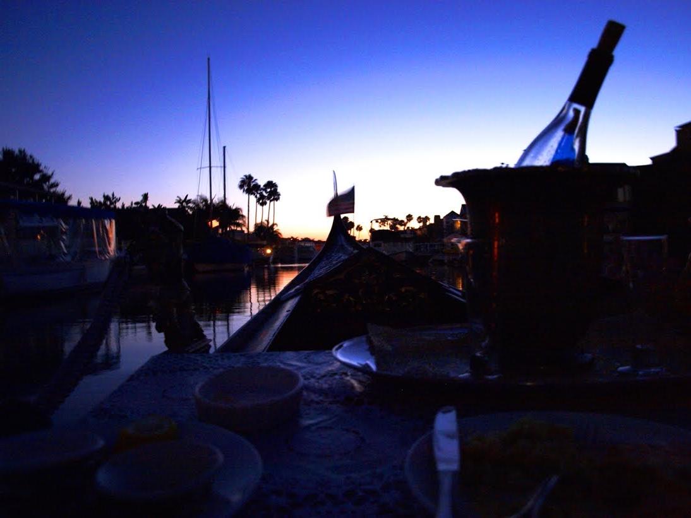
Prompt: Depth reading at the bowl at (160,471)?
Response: 47.8 centimeters

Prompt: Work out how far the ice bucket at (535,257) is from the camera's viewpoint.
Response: 63.4 centimeters

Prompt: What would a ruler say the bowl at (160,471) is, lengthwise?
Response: 9.4 centimeters

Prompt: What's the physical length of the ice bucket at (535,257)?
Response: 19.8 centimeters

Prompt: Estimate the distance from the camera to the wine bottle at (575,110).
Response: 69.8 centimeters

